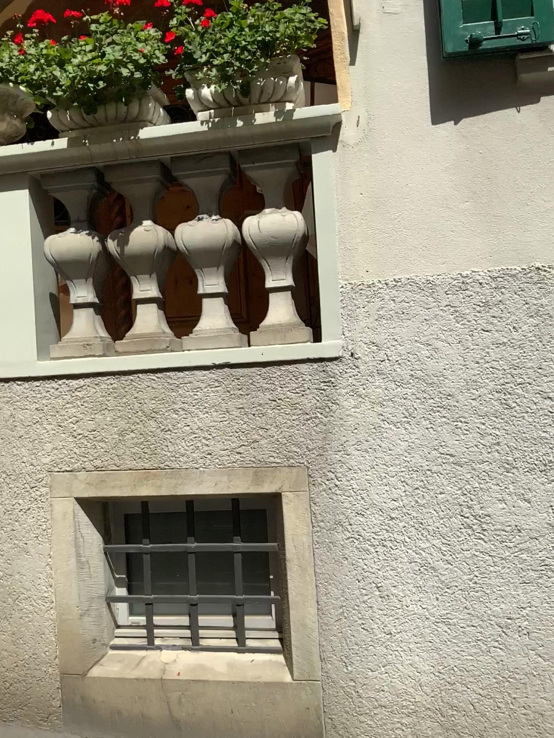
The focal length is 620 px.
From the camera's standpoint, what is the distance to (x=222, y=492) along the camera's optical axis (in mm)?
2367

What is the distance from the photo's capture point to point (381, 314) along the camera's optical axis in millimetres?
2285

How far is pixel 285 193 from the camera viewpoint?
8.05 ft

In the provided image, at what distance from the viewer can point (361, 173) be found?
2.30 m

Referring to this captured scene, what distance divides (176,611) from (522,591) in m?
1.37

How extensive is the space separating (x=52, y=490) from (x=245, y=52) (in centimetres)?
184

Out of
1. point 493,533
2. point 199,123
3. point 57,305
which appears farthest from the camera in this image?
point 57,305

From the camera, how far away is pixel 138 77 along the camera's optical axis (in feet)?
7.57

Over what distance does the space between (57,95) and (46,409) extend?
1234mm

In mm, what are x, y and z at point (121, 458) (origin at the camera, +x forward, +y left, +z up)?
(2436, 620, -362)

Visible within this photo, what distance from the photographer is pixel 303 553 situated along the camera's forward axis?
230 centimetres

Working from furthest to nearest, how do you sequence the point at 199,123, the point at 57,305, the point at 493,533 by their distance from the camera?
the point at 57,305, the point at 199,123, the point at 493,533

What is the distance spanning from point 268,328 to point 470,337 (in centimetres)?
77

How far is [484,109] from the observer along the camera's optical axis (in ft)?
7.30

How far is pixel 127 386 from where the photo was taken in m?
2.44

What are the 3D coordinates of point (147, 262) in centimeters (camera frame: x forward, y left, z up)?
(243, 52, 41)

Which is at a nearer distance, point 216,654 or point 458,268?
point 458,268

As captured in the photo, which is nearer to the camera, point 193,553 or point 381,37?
point 381,37

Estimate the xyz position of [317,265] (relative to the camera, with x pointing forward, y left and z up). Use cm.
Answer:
(234, -15, 39)

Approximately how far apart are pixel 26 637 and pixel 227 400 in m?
1.26

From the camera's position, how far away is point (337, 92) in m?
2.33

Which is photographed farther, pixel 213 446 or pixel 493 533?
pixel 213 446

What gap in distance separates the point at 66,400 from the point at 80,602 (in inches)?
31.8
